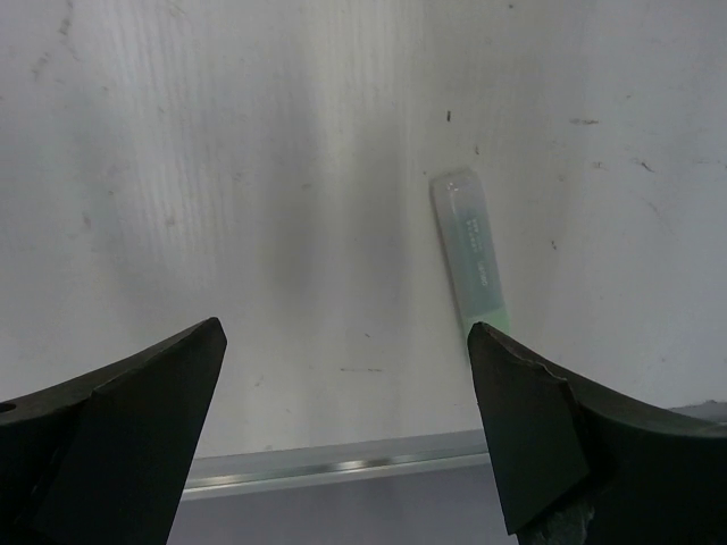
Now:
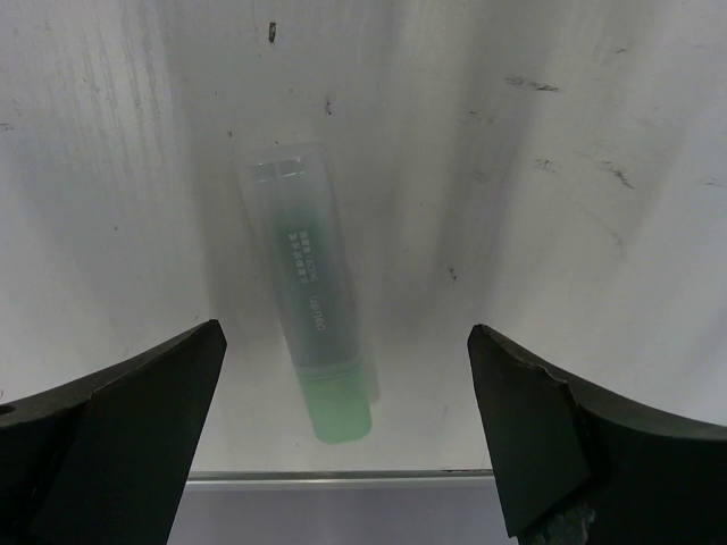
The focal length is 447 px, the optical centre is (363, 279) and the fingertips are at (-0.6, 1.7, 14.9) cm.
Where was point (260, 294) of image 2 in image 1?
[440, 271]
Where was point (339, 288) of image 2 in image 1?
[492, 257]
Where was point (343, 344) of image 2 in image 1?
[497, 296]
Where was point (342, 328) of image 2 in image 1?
[495, 285]
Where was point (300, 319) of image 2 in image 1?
[470, 281]
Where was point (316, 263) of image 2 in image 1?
[481, 239]
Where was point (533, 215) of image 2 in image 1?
[597, 198]
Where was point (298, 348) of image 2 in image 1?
[469, 302]
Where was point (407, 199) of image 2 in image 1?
[522, 197]
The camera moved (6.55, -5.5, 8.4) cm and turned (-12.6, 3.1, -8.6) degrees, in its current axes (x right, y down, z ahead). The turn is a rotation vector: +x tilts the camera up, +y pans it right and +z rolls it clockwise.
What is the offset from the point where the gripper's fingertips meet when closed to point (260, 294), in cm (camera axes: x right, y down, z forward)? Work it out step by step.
Match in image 1: (440, 271)
Lens distortion: small
Corrected for the turn = (440, 271) rotated by (12.6, -3.1, 8.6) degrees = (425, 182)
Parallax in x = 425 - 260 = 165 px
Pixels from centre = 425 - 363 = 62 px
Depth = (focal length * move right - pixels from centre * move ahead) / parallax = (447 * 6.55 - 62 * 8.4) / 165 = (2927.85 - 520.8) / 165 = 2407.05 / 165 = 14.6 cm
Right of the camera = (x - centre x) * depth / focal length = (260 - 363) * 14.6 / 447 = -3.4 cm
Down from the camera = (y - centre y) * depth / focal length = (294 - 279) * 14.6 / 447 = 0.5 cm
Offset = (right, down, depth) - fingertips = (-3.4, 0.5, 14.6) - (-0.6, 1.7, 14.9) = (-2.8, -1.2, -0.3) cm
Between the fingers? maybe
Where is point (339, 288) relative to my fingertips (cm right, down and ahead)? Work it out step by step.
Match in image 1: (492, 257)
Lens distortion: small
Corrected for the turn = (492, 257) rotated by (12.6, -3.1, 8.6) degrees = (479, 176)
Parallax in x = 479 - 339 = 140 px
Pixels from centre = 479 - 363 = 116 px
Depth = (focal length * move right - pixels from centre * move ahead) / parallax = (447 * 6.55 - 116 * 8.4) / 140 = (2927.85 - 974.4) / 140 = 1953.45 / 140 = 14.0 cm
Right of the camera = (x - centre x) * depth / focal length = (339 - 363) * 14.0 / 447 = -0.8 cm
Down from the camera = (y - centre y) * depth / focal length = (288 - 279) * 14.0 / 447 = 0.3 cm
Offset = (right, down, depth) - fingertips = (-0.8, 0.3, 14.0) - (-0.6, 1.7, 14.9) = (-0.2, -1.4, -0.9) cm
Between the fingers? maybe
